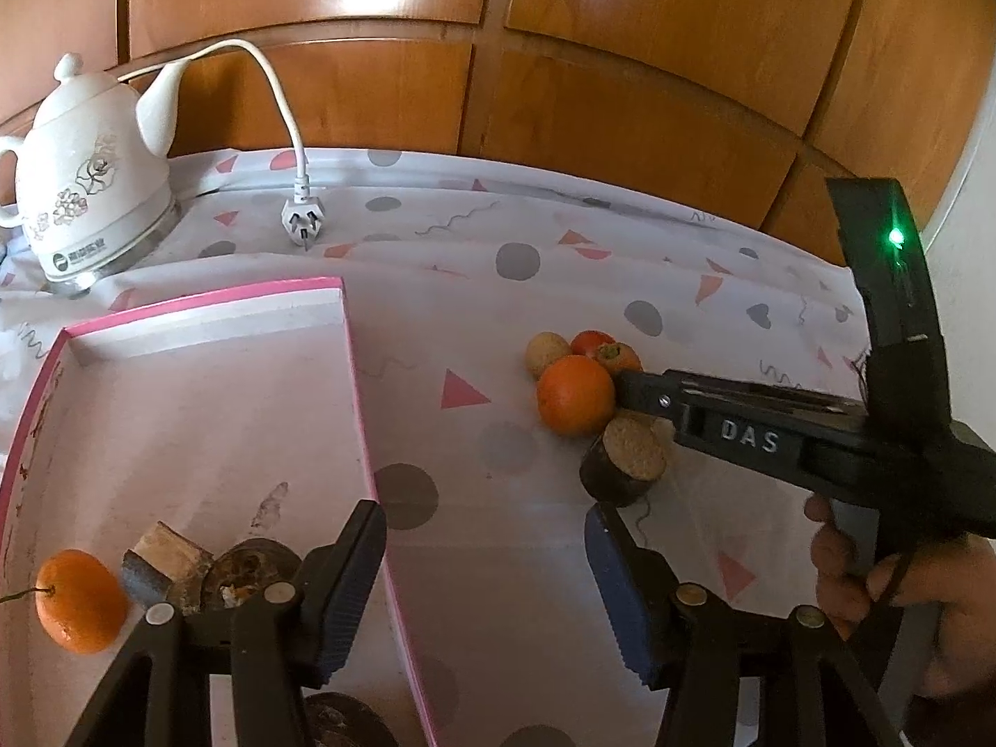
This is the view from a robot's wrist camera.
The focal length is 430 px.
<question>Looking at the round orange @ x=574, y=389, how wide is it?
a) 2 cm b) 4 cm</question>
<answer>b)</answer>
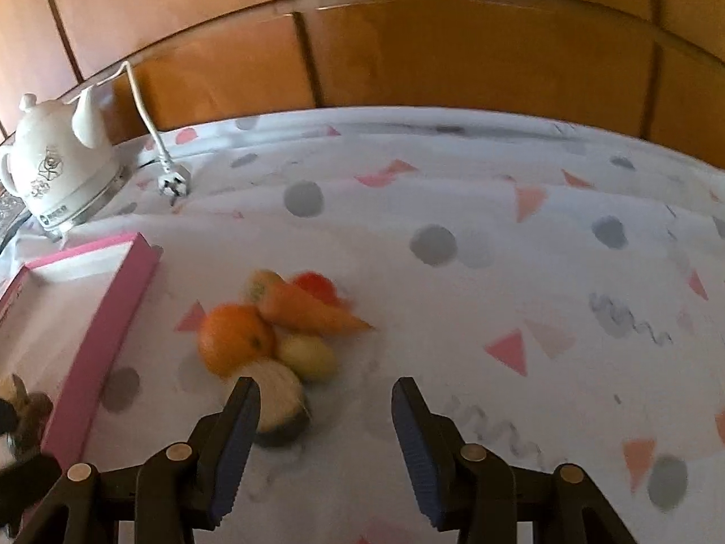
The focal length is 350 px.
<question>Looking at the carrot @ x=280, y=302, how wide is it? Use cm.</question>
<answer>2 cm.</answer>
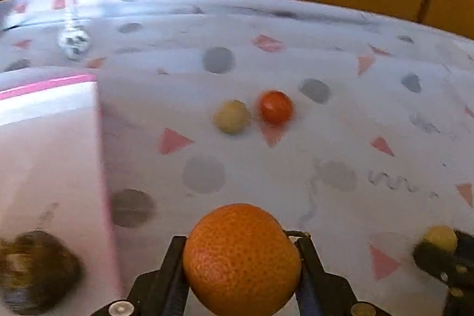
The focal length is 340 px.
<question>Looking at the red tomato @ x=274, y=105, how wide is it?
a) 5 cm b) 3 cm</question>
<answer>b)</answer>
